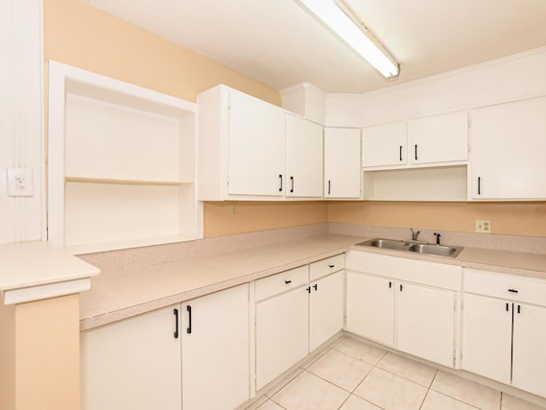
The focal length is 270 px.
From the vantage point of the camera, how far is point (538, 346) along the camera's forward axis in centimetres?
169

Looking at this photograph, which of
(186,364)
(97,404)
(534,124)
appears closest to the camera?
(97,404)

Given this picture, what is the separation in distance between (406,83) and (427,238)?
60.5 inches

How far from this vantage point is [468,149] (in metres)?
2.20

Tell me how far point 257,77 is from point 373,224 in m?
1.98

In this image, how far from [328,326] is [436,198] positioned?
5.29ft

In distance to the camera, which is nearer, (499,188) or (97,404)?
(97,404)

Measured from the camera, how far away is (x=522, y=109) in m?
1.97

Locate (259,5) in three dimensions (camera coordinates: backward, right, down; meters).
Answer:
(-1.58, -0.07, -1.14)

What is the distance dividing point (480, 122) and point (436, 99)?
43 cm

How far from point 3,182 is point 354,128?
2.71m

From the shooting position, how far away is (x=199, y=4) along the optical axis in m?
1.60

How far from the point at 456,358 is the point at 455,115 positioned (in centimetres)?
194

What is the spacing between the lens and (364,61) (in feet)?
7.16

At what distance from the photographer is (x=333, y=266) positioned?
8.04ft

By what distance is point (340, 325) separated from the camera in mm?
2544

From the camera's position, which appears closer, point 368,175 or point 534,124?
point 534,124

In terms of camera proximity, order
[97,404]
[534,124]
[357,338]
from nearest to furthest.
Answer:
[97,404] → [534,124] → [357,338]

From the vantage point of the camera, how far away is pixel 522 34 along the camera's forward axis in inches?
69.4

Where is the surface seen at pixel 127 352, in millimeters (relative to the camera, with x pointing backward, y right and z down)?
(-1262, -650, 661)

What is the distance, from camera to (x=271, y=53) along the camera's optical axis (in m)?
2.08

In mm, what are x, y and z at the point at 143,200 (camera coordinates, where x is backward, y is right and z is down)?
(-1999, -917, -34)

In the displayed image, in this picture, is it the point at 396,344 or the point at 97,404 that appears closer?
the point at 97,404
